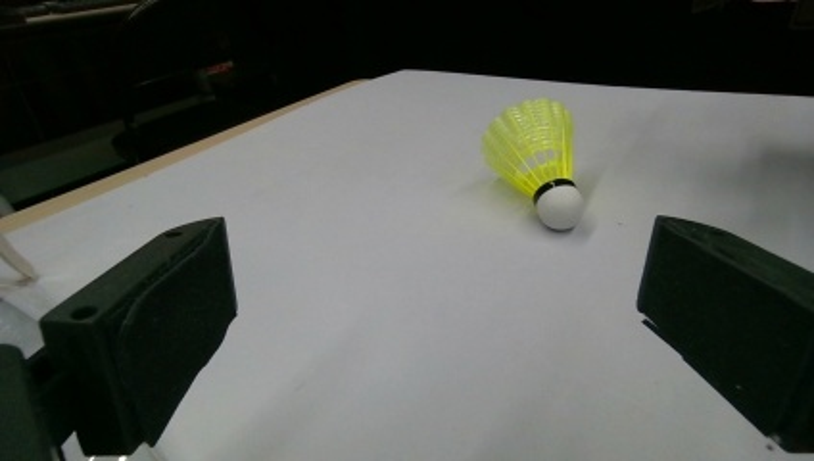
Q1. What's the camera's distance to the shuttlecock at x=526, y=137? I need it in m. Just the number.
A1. 0.263

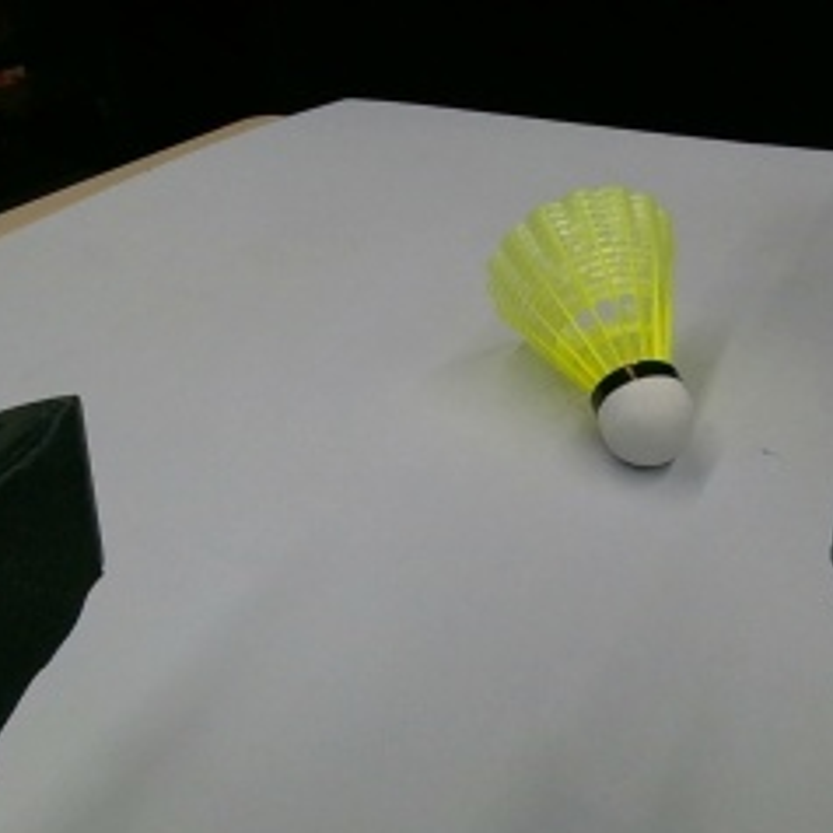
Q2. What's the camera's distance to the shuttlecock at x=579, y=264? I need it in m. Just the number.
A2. 0.231

